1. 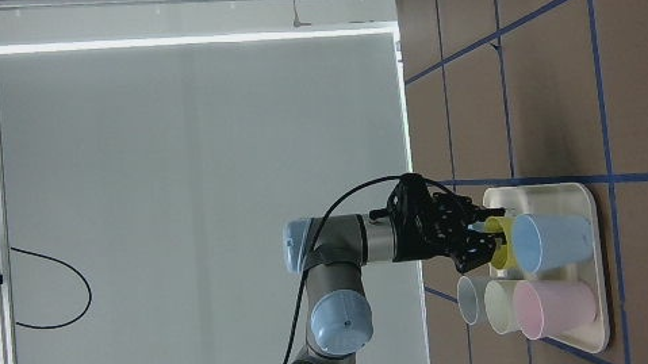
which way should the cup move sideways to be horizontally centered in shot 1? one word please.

Left.

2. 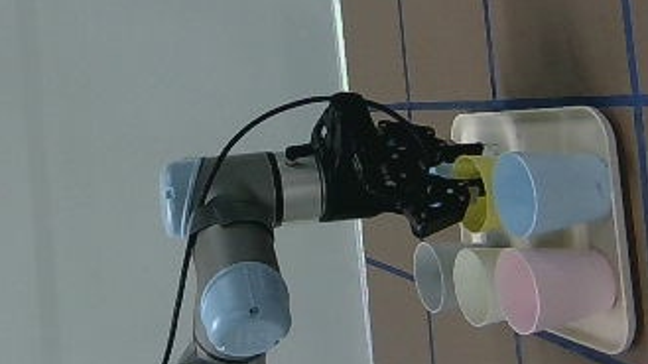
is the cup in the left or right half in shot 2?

Right.

